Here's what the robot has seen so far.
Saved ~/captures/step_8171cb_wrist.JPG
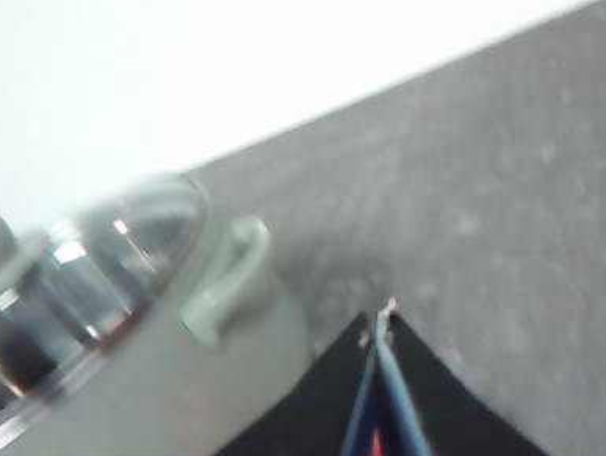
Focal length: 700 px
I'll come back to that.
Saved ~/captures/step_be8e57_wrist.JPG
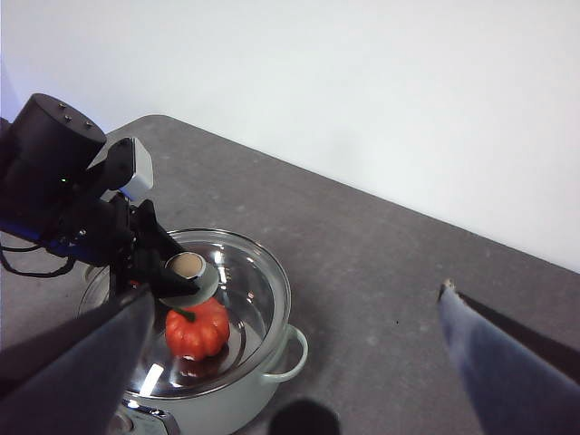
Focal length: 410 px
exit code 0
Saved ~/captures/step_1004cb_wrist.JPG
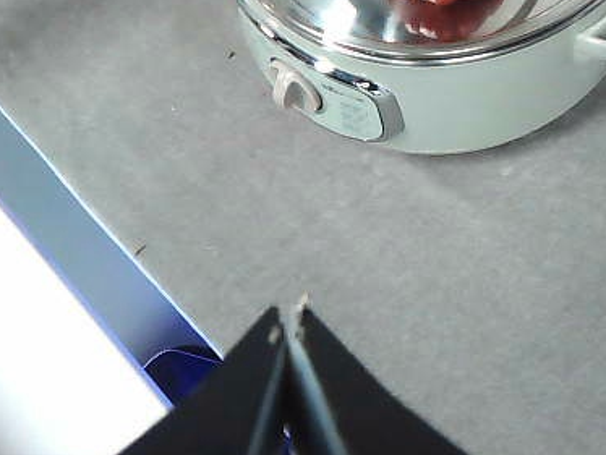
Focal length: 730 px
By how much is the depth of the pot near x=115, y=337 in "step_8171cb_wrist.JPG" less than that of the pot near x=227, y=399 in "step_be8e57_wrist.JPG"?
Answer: 8.8 cm
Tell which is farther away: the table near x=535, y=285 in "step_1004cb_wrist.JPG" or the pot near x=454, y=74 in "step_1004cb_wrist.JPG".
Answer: the table
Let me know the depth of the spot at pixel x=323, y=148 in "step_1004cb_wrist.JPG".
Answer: 49.8 cm
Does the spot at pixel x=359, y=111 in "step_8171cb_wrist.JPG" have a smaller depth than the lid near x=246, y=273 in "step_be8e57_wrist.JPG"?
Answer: no
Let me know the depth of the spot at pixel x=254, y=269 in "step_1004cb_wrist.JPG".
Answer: 48.1 cm
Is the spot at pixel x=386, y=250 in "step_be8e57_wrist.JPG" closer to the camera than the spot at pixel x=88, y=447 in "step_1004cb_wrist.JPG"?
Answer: no
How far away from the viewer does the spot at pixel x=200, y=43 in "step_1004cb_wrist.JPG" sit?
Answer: 54.0 cm
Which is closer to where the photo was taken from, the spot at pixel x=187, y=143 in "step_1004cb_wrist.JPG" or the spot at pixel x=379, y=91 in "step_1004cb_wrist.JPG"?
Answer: the spot at pixel x=379, y=91 in "step_1004cb_wrist.JPG"
